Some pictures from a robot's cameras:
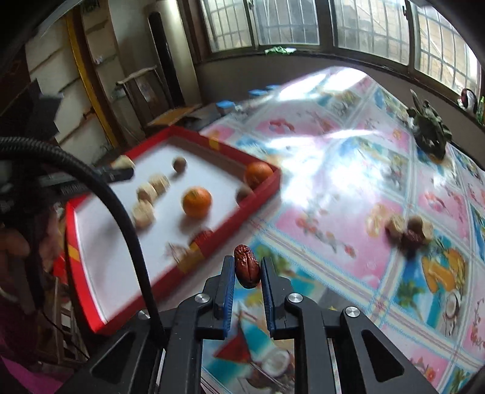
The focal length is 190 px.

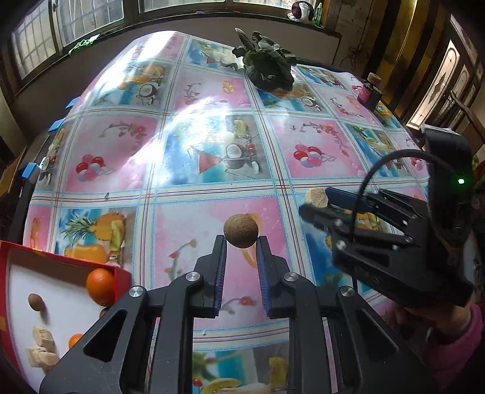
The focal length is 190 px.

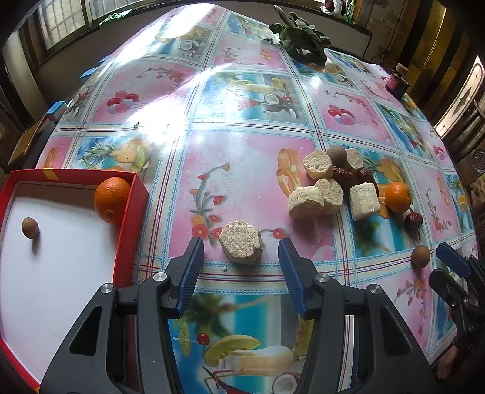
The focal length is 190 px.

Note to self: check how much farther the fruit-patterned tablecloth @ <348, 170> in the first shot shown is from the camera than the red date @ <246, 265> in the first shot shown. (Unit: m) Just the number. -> 0.116
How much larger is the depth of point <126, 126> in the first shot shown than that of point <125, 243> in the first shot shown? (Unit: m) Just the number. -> 1.280
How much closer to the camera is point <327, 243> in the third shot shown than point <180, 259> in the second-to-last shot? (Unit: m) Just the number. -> 0.025
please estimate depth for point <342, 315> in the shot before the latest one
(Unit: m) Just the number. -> 0.053
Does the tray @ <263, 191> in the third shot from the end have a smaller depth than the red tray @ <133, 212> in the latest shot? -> no
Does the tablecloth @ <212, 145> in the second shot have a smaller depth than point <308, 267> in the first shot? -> no
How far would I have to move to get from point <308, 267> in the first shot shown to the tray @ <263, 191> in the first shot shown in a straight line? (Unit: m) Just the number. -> 0.089
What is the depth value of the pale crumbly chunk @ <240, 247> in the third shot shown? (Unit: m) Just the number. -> 0.112
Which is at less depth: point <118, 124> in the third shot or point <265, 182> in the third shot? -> point <265, 182> in the third shot
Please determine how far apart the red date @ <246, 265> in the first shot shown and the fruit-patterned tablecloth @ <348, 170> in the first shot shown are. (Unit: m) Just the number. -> 0.210
